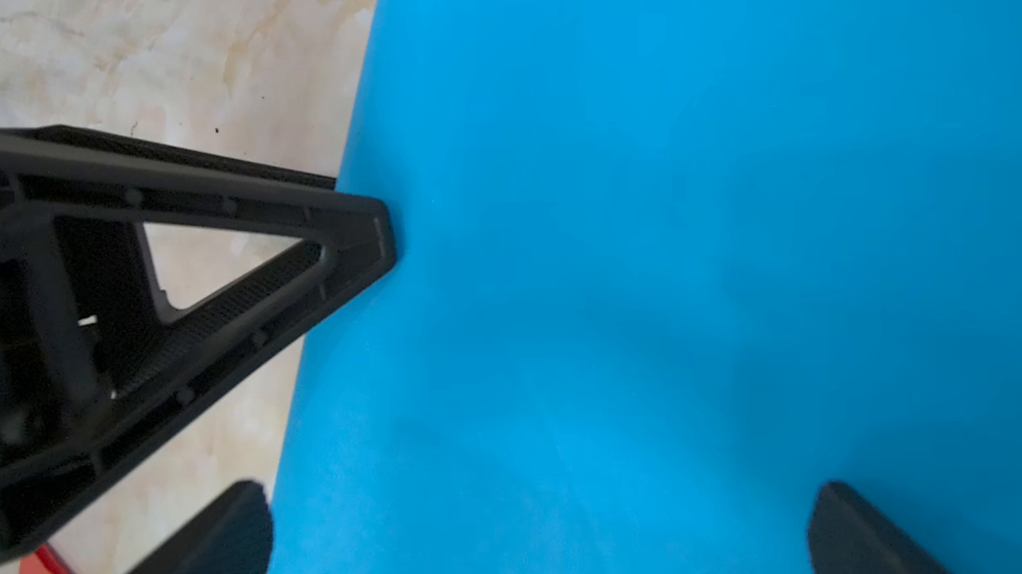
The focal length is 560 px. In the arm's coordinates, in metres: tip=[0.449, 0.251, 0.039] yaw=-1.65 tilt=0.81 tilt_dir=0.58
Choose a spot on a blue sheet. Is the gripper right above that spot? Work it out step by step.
Blue sheet: pixel (802, 231)
Spot straight below the gripper: (614, 486)
Gap right in the picture ≈ 0.039 m
Gap up in the picture ≈ 0.047 m
Picture right, in the arm's axes = (cos(yaw), sin(yaw)) = (cos(-1.65), sin(-1.65)) = (-0.079, -0.997)
Picture up, in the arm's axes = (-sin(yaw), cos(yaw)) = (0.997, -0.079)
Move = gap right × picture right + gap up × picture up = 0.039 × (-0.079, -0.997) + 0.047 × (0.997, -0.079) = (0.044, -0.043) m
Target = tip + move = (0.449, 0.251) + (0.044, -0.043) = (0.493, 0.208) m
Length of the move = √(0.044² + (-0.043)²) = 0.062 m
Lined up (within 0.02 m)? 0.062 ≥ 0.02, so no
